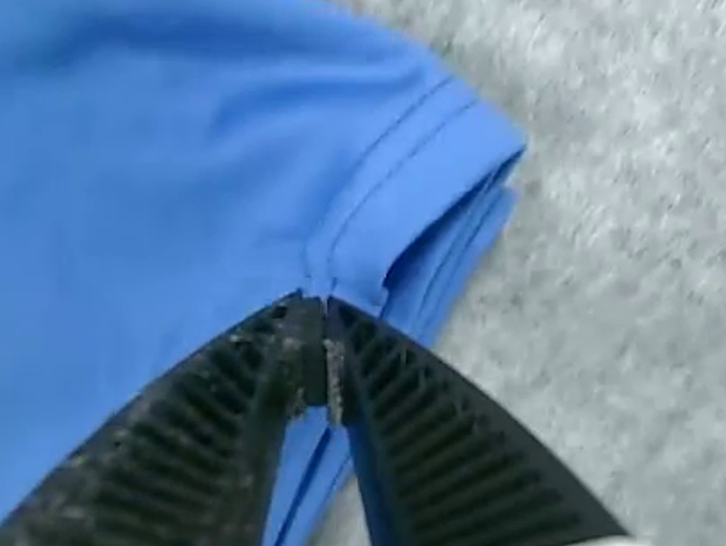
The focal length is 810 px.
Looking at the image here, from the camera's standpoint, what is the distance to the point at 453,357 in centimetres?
19.0

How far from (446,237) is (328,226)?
2.4cm

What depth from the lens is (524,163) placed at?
0.589 feet

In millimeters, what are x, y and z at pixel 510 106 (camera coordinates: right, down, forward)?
(32, -36, 176)

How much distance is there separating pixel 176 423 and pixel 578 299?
11.4 cm

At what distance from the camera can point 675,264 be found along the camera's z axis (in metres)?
0.19

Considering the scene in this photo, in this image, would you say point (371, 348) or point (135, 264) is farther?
point (135, 264)

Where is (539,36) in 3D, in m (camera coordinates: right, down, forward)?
(0.038, -0.051, 0.173)

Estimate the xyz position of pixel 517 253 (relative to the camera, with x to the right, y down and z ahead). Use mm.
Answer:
(35, -4, 185)

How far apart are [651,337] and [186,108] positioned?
0.12 metres

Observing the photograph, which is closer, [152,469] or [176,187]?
[152,469]

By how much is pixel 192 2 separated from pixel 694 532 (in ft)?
0.57

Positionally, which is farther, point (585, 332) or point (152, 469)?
point (585, 332)

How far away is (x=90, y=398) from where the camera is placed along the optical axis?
172mm

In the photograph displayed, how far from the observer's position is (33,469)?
0.17 metres

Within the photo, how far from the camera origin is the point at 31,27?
0.15m

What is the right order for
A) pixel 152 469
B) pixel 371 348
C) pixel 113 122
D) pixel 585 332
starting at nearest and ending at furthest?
pixel 152 469 < pixel 371 348 < pixel 113 122 < pixel 585 332

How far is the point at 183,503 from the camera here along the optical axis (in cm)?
9.2

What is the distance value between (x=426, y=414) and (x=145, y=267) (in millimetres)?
82

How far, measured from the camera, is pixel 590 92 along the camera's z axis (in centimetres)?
17.7

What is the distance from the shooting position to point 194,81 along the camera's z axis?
0.16 metres

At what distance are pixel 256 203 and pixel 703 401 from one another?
0.12m

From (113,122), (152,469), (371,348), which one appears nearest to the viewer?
(152,469)
